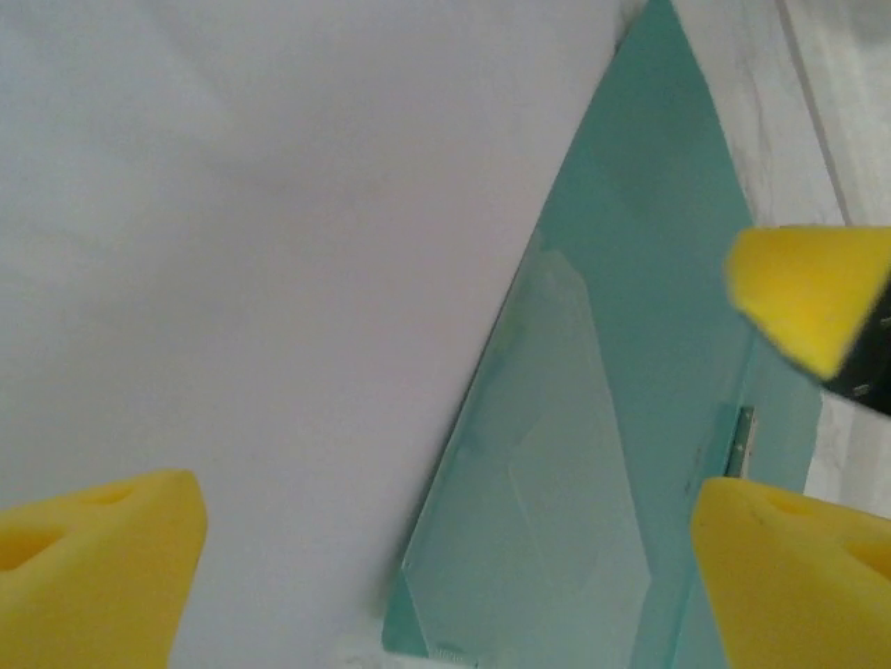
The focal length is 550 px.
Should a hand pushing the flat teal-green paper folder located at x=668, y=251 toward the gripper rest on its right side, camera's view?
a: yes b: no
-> a
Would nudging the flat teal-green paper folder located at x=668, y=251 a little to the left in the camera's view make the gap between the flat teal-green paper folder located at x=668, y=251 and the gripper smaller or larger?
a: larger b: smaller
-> b
